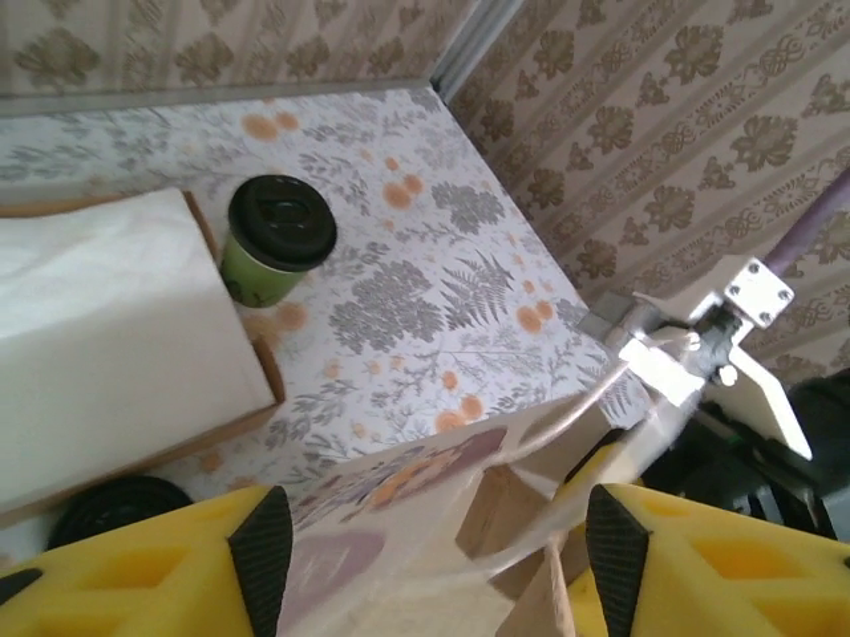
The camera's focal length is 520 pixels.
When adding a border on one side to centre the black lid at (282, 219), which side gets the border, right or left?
Left.

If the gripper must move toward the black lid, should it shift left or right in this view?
Left.

